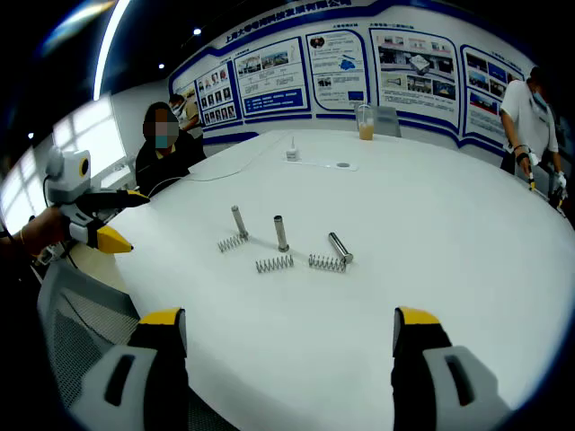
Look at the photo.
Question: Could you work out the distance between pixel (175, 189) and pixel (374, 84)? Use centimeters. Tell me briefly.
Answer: Measured point to point, pixel (175, 189) and pixel (374, 84) are 209.9 cm apart.

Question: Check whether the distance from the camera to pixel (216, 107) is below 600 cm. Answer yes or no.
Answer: Yes.

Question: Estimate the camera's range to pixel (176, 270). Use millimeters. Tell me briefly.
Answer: Relative to the camera, pixel (176, 270) sits at a depth of 269 mm.

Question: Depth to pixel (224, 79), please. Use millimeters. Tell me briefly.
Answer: Relative to the camera, pixel (224, 79) sits at a depth of 2335 mm.

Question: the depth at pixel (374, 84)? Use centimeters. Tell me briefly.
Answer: Relative to the camera, pixel (374, 84) sits at a depth of 149.0 cm.

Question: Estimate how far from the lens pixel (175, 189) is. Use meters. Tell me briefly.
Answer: The distance between the lens and pixel (175, 189) is 0.581 m.

